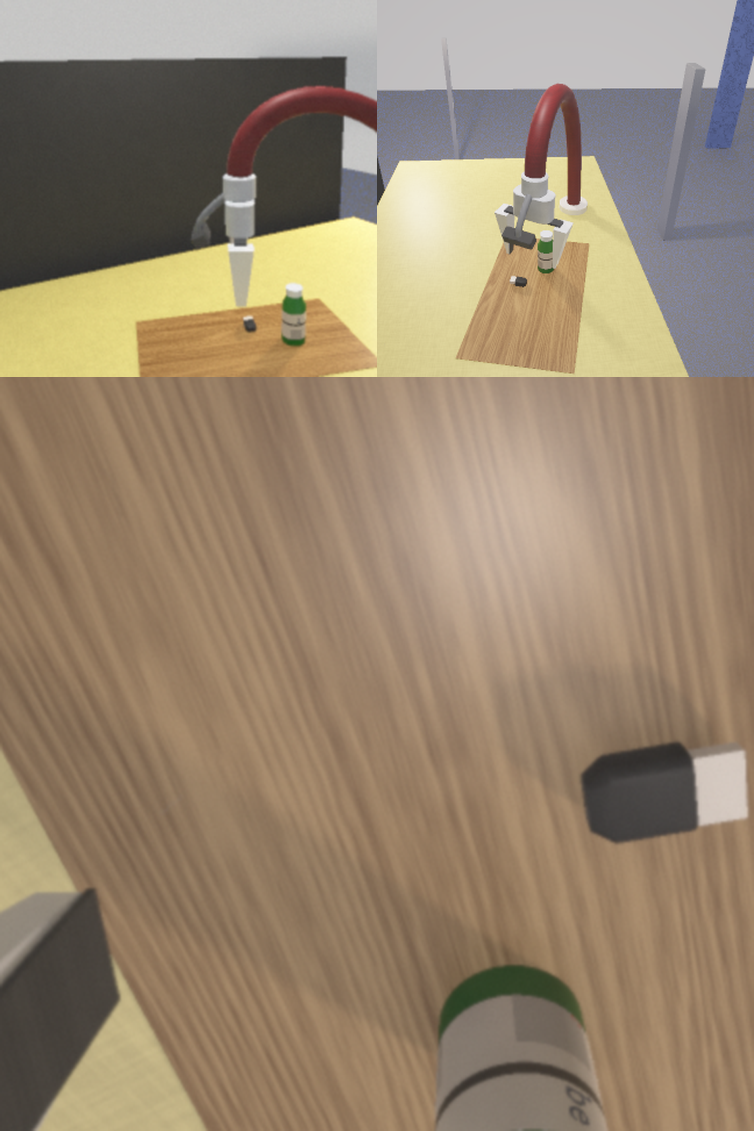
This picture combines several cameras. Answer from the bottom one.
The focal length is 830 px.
In order to align with the plug, should the arm translate left or right?
right
How much more forward travel do the fingers need to be level with the plug? (in centimetres)
about 9.4 cm
